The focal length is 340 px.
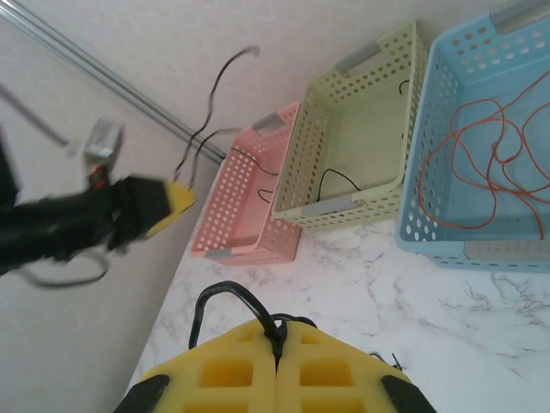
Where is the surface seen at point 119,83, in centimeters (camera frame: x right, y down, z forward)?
(-38.5, -31.1, 83.2)

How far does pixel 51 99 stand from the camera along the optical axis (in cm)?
75.5

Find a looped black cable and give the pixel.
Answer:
(228, 285)

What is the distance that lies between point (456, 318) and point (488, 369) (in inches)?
1.98

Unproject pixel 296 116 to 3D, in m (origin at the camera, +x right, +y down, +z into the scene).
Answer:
(0.038, -0.160, 0.586)

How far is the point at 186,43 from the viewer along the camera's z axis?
657 mm

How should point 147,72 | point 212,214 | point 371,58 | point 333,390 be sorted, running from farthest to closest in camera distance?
point 147,72, point 212,214, point 371,58, point 333,390

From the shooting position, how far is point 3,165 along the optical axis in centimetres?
26.5

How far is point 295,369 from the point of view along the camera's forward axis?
0.220 feet

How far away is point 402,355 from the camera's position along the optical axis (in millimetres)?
351

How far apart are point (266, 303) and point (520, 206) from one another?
36.4 cm

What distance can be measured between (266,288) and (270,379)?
0.506 meters

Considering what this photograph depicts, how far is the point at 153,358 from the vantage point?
0.713 meters

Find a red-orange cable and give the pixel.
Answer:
(490, 163)

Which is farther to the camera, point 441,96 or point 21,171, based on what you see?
point 21,171

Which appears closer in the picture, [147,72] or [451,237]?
[451,237]

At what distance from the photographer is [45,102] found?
0.745 meters

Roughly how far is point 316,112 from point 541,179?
374 millimetres

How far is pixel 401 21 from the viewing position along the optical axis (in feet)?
1.649
